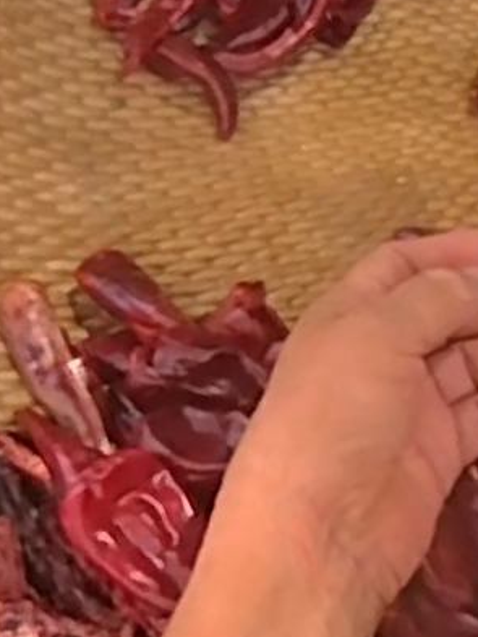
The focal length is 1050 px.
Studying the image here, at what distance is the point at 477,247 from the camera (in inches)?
13.94

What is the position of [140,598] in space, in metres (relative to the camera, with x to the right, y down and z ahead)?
(-0.032, 0.090, 0.351)

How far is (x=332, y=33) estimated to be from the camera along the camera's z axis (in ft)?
1.78

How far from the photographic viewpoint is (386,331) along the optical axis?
0.30 m

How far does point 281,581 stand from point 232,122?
291mm

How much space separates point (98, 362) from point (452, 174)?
20.1cm

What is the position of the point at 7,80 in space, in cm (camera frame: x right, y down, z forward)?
(-11.1, -11.5, 50.1)

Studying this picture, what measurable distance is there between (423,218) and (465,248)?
0.472ft

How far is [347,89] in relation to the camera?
53.8 centimetres

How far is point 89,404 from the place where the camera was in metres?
0.42

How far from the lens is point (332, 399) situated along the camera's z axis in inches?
11.20

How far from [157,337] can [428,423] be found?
114mm

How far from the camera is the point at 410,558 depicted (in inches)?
11.89

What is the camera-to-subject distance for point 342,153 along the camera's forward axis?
519mm

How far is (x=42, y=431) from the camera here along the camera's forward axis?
39.3 centimetres

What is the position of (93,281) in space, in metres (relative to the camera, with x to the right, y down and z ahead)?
(-0.061, -0.016, 0.444)
